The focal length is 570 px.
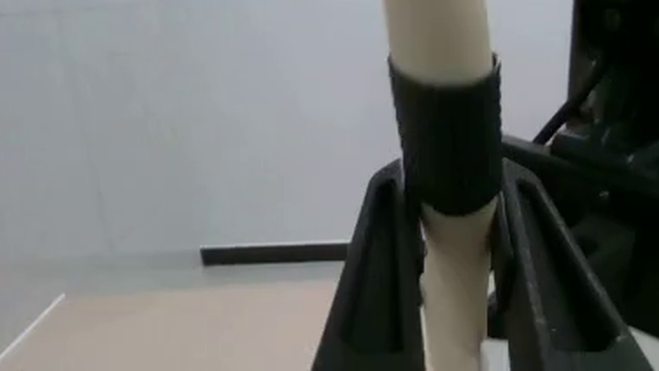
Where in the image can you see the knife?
[432,0]

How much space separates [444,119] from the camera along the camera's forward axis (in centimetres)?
9.6

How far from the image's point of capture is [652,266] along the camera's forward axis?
0.640 ft

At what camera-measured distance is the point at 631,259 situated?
0.200m

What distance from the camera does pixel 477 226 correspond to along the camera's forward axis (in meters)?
0.104

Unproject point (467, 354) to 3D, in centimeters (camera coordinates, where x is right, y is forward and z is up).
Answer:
(2.9, 11.7, -3.6)

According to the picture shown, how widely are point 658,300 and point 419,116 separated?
15.6 cm

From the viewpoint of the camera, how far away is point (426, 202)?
0.104 m

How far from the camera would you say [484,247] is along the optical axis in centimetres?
10.7

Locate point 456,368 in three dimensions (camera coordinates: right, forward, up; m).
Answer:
(0.027, 0.118, -0.040)

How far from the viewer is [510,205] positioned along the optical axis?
100mm

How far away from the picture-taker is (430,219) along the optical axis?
4.13 inches

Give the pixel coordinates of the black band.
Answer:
[446, 132]
